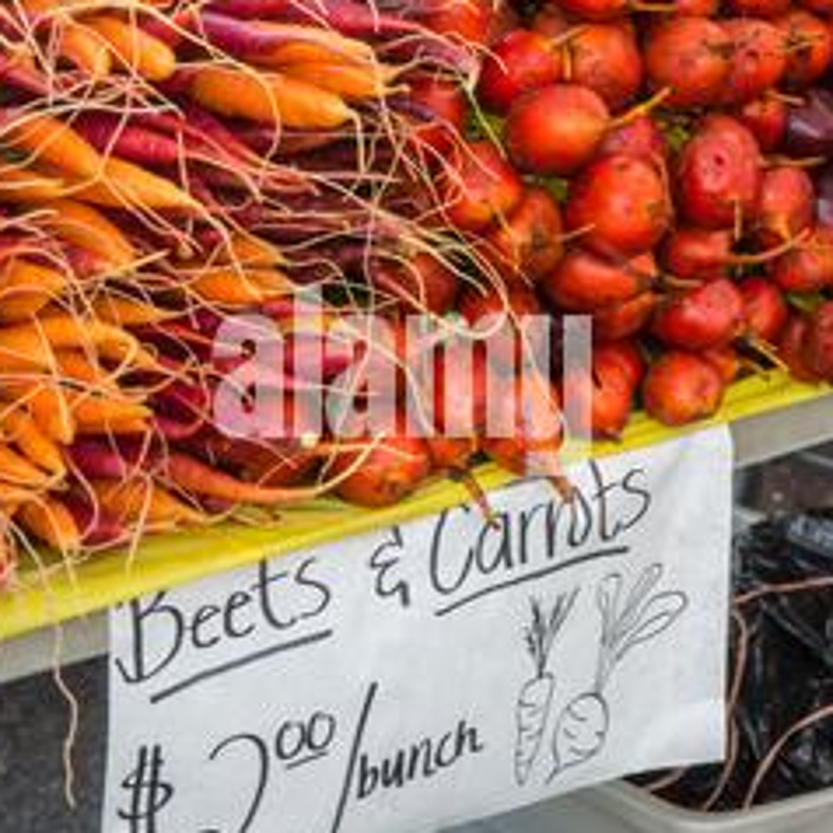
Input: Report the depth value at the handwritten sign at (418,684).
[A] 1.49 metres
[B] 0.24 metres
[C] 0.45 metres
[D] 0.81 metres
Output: [A] 1.49 metres
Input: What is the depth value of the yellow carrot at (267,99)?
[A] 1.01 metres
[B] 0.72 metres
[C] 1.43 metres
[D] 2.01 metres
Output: [C] 1.43 metres
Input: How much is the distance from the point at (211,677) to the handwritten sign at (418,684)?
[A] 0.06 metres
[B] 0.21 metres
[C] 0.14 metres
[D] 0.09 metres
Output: [C] 0.14 metres
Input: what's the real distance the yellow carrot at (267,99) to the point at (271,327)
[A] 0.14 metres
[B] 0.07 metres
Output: [A] 0.14 metres
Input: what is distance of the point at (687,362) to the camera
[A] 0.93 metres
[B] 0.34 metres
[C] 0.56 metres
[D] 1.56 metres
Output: [D] 1.56 metres
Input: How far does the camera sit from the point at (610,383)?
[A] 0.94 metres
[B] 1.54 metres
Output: [B] 1.54 metres
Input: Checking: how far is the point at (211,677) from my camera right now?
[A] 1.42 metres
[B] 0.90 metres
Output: [A] 1.42 metres
